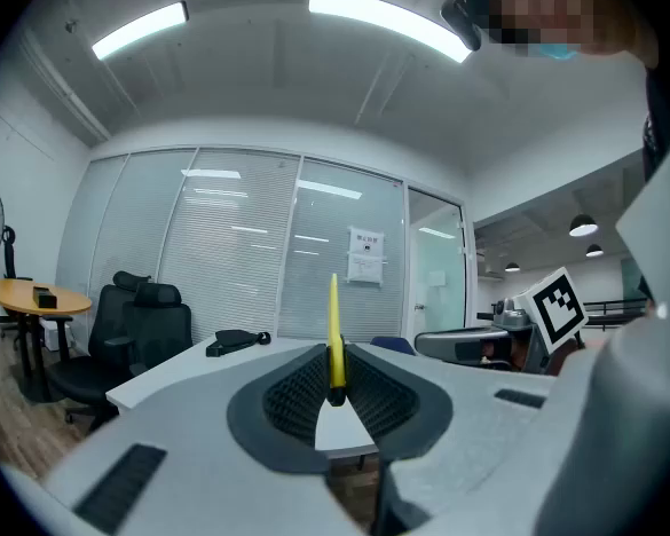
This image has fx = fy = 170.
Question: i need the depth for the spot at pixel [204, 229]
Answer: 117.9 centimeters

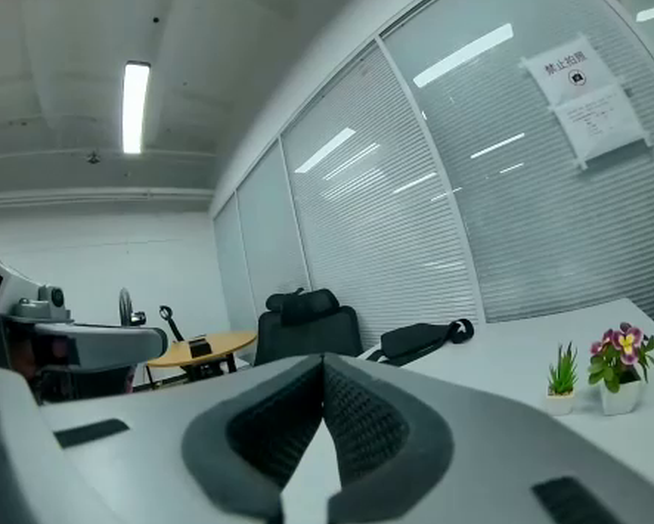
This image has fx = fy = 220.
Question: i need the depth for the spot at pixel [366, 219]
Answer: 119.8 centimeters

